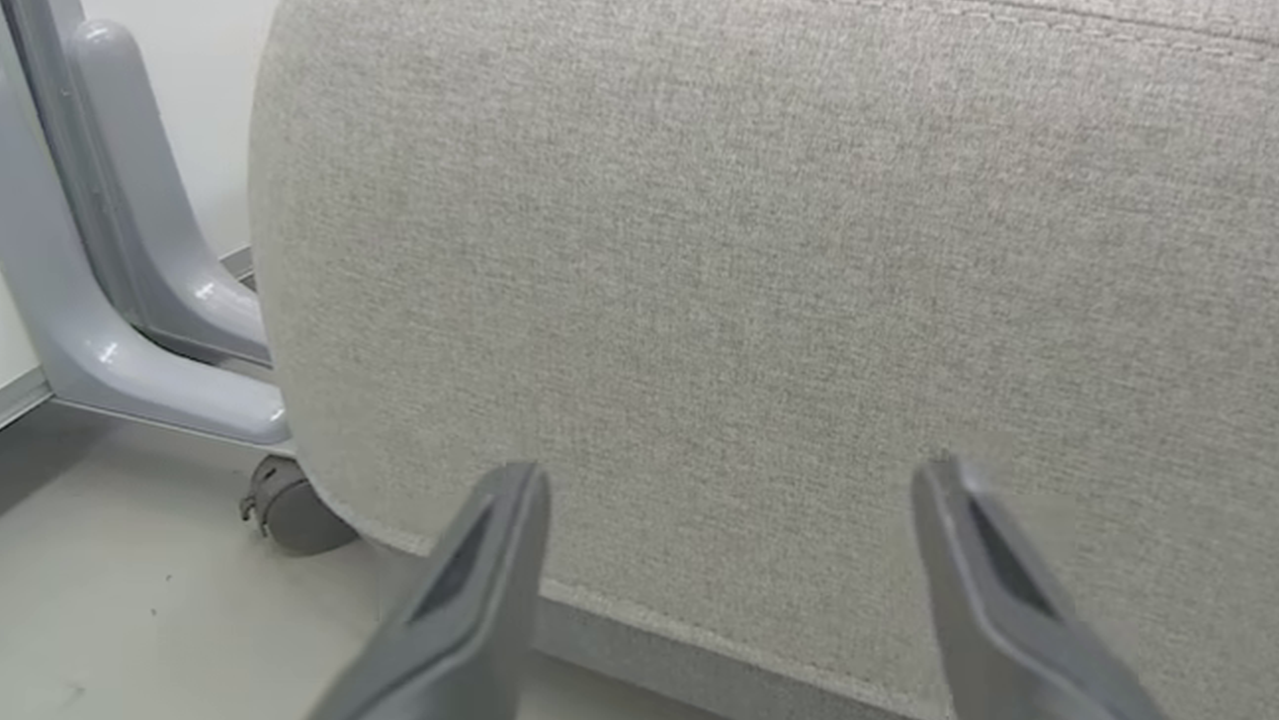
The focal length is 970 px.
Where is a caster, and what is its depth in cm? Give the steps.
Pixel: (297, 523)
Opposite edges: (253, 470), (321, 550)
Size in pixels = sqrt((321 - 253)^2 + (550 - 470)^2) = 105 px
True size ≈ 5.7 cm
Distance = focal length * true size / size in pixels = 970 * 5.7 / 105 = 52.7 cm
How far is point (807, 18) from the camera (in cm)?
24.1
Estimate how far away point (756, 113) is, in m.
0.245
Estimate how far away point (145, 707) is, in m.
0.448
